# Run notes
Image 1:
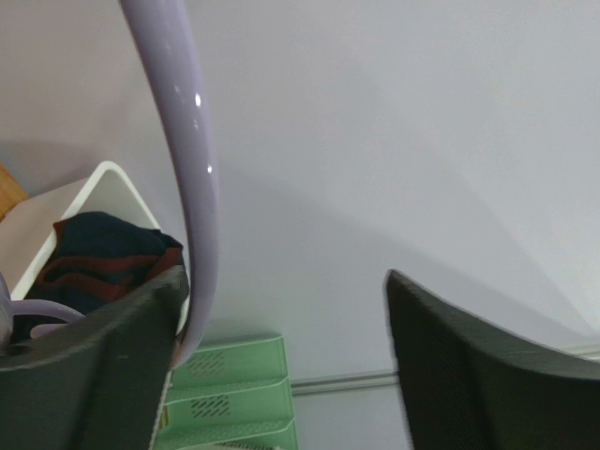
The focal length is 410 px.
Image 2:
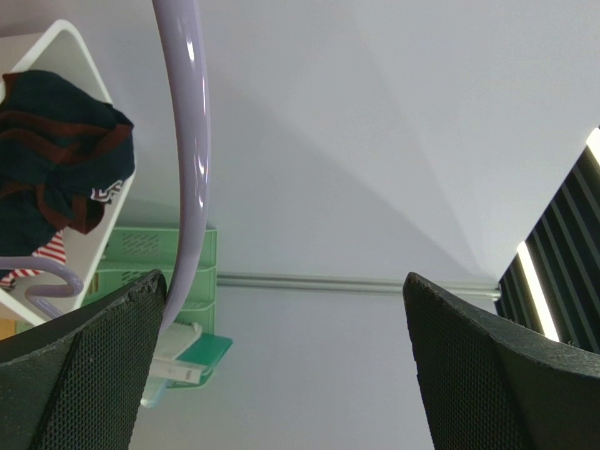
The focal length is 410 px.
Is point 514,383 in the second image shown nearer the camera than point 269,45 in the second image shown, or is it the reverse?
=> Point 514,383 in the second image shown
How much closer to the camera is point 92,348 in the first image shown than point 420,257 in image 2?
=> 0.87 metres
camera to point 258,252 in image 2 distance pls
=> 0.96 metres
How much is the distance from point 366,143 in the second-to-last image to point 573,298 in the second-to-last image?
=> 0.53 metres
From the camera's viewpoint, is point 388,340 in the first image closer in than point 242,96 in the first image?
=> No
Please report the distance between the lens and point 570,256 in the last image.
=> 2.58 metres
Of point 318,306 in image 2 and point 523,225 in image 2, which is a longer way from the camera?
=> Point 318,306 in image 2
